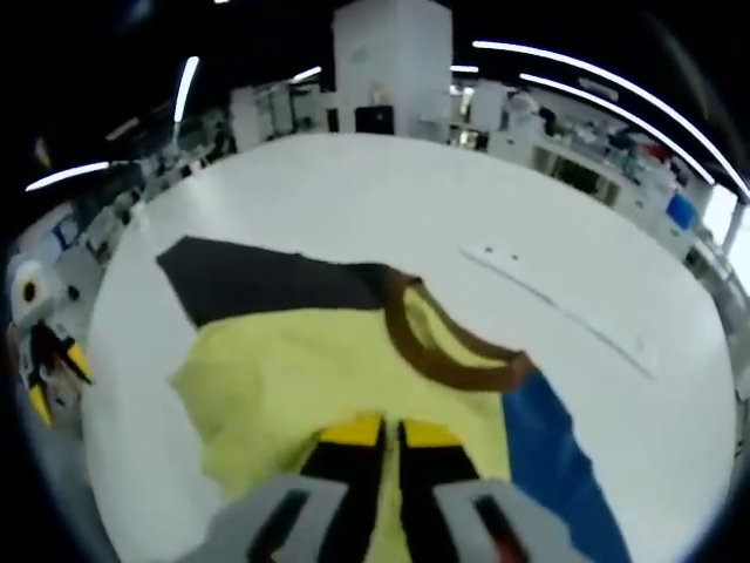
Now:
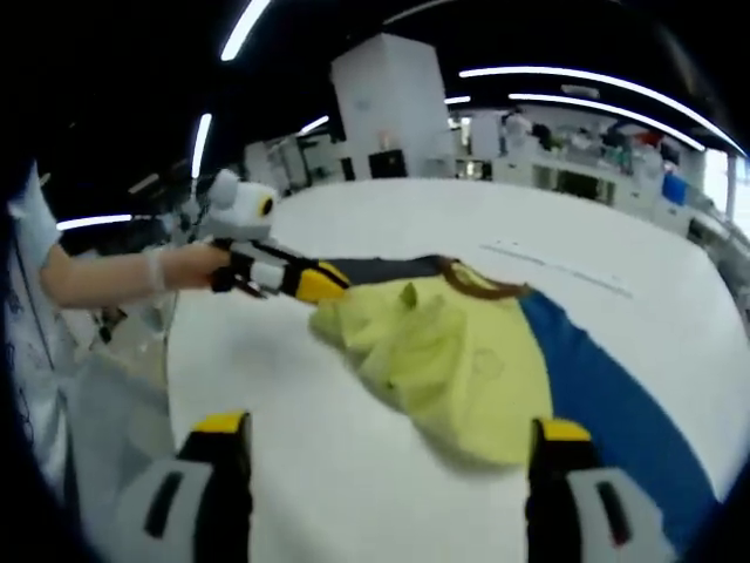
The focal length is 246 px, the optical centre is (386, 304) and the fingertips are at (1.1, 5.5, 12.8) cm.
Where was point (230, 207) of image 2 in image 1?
out of view
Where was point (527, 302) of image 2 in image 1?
[518, 398]
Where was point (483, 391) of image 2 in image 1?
out of view
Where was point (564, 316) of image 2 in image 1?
[569, 430]
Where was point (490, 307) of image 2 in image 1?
[457, 408]
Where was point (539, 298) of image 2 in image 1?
[538, 389]
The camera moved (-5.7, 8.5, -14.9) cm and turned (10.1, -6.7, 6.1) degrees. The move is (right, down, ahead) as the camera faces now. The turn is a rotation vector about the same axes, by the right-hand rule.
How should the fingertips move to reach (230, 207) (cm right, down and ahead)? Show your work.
Same point in image 1: out of view, so can't triangulate
Depth by eye ≈ 20.9 cm
Right of the camera ≈ -16.7 cm
Down from the camera ≈ -10.5 cm
From the fingertips = (right, down, depth) − fingertips = (-16.7, -10.5, 20.9) − (1.1, 5.5, 12.8) = (-17.8, -16.0, 8.1) cm
Between the fingers? no
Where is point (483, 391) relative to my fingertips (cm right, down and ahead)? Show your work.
Same point in image 1: out of view, so can't triangulate
Depth by eye ≈ 19.6 cm
Right of the camera ≈ 8.6 cm
Down from the camera ≈ 7.6 cm
From the fingertips = (right, down, depth) − fingertips = (8.6, 7.6, 19.6) − (1.1, 5.5, 12.8) = (7.5, 2.1, 6.8) cm
Between the fingers? no
